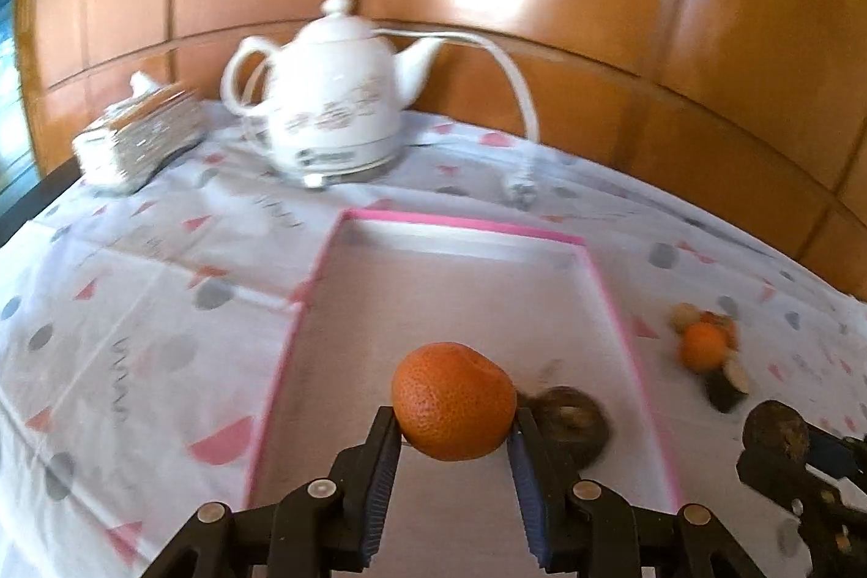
The span of the orange at pixel [453, 400] from edge to edge is 0.04 metres.
The range from the camera to the orange at pixel [453, 400] is 0.10 metres.
The estimated distance from the white kettle at pixel [338, 86] to the orange at pixel [453, 400] is 0.31 metres.
